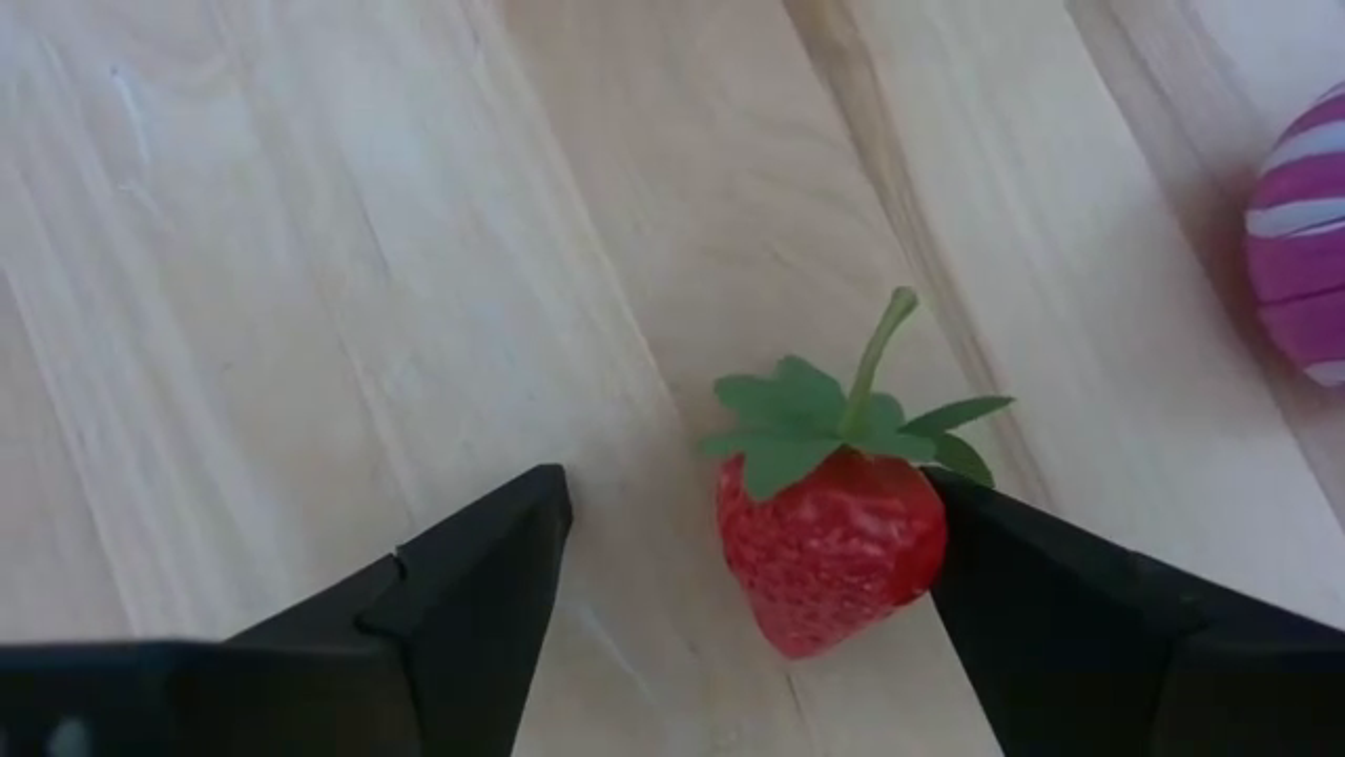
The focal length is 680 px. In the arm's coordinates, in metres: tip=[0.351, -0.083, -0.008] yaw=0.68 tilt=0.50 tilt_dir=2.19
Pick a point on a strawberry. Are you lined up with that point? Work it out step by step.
Strawberry: at (833, 524)
Going straight down, the gripper lands at: (740, 503)
Offset right in the image ≈ 0.009 m
Offset up in the image ≈ -0.002 m
Image right, in the arm's axes = (cos(yaw), sin(yaw)) = (cos(0.68), sin(0.68)) = (0.778, 0.629)
Image up, in the arm's axes = (-sin(yaw), cos(yaw)) = (-0.629, 0.778)
Move = offset right × image right + offset up × image up = 0.009 × (0.778, 0.629) + (-0.002) × (-0.629, 0.778) = (0.008, 0.004) m
Goal = tip + move = (0.351, -0.083) + (0.008, 0.004) = (0.359, -0.079) m
Distance to move = √(0.008² + 0.004²) = 0.009 m
Lined up (within 0.02 m)? 0.009 < 0.02, so yes
